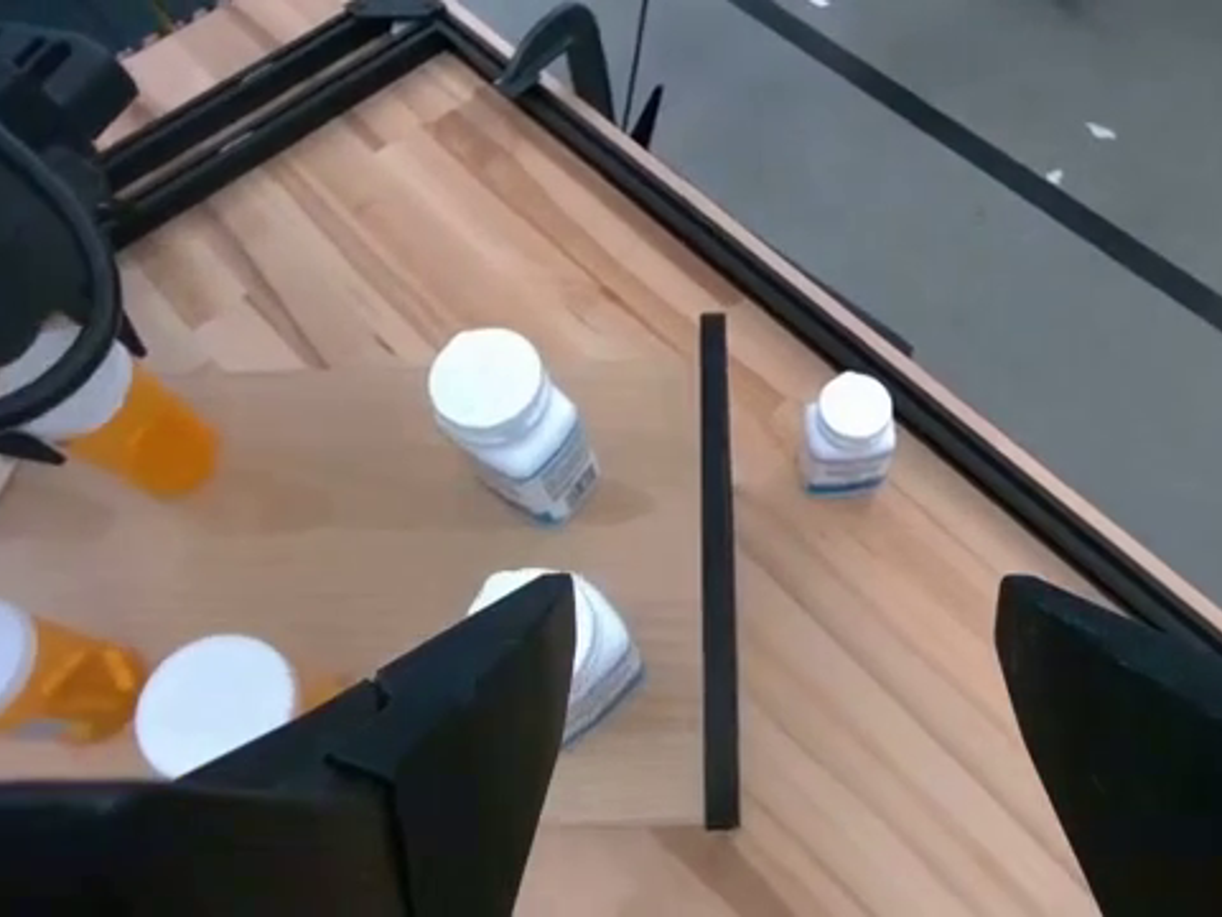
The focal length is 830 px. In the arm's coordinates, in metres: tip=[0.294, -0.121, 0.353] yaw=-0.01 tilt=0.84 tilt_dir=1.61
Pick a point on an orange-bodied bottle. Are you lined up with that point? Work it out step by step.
Orange-bodied bottle: pixel (14, 676)
Where the gripper would land if it went straight down: (776, 815)
Offset right in the picture ≈ -0.243 m
Offset up in the picture ≈ 0.025 m
Picture right, in the arm's axes = (cos(yaw), sin(yaw)) = (cos(-0.01), sin(-0.01)) = (1.000, -0.010)
Picture up, in the arm's axes = (-sin(yaw), cos(yaw)) = (0.010, 1.000)
Move = offset right · picture right + offset up · picture up = -0.243 · (1.000, -0.010) + 0.025 · (0.010, 1.000) = (-0.243, 0.027) m
New position = tip + move = (0.294, -0.121) + (-0.243, 0.027) = (0.051, -0.094) m
Distance to move = √((-0.243)² + 0.027²) = 0.244 m
Lined up (within 0.02 m)? 0.244 ≥ 0.02, so no
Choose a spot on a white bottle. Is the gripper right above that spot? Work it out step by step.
White bottle: pixel (505, 416)
Where the gripper would land if it went straight down: (776, 815)
Offset right in the picture ≈ -0.089 m
Offset up in the picture ≈ 0.106 m
Picture right, in the arm's axes = (cos(yaw), sin(yaw)) = (cos(-0.01), sin(-0.01)) = (1.000, -0.010)
Picture up, in the arm's axes = (-sin(yaw), cos(yaw)) = (0.010, 1.000)
Move = offset right · picture right + offset up · picture up = -0.089 · (1.000, -0.010) + 0.106 · (0.010, 1.000) = (-0.088, 0.107) m
New position = tip + move = (0.294, -0.121) + (-0.088, 0.107) = (0.206, -0.014) m
Distance to move = √((-0.088)² + 0.107²) = 0.139 m
Lined up (within 0.02 m)? 0.139 ≥ 0.02, so no
